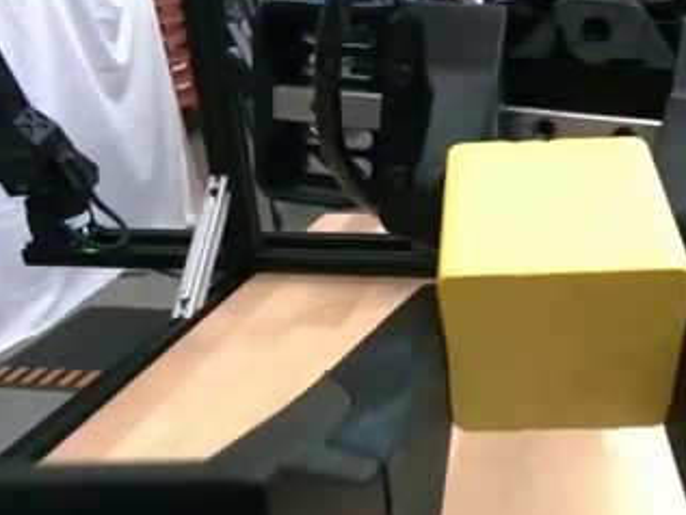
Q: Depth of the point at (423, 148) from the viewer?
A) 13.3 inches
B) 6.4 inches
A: B)
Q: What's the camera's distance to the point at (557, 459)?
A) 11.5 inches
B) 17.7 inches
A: B)
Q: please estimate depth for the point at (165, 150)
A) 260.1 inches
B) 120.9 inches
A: B)
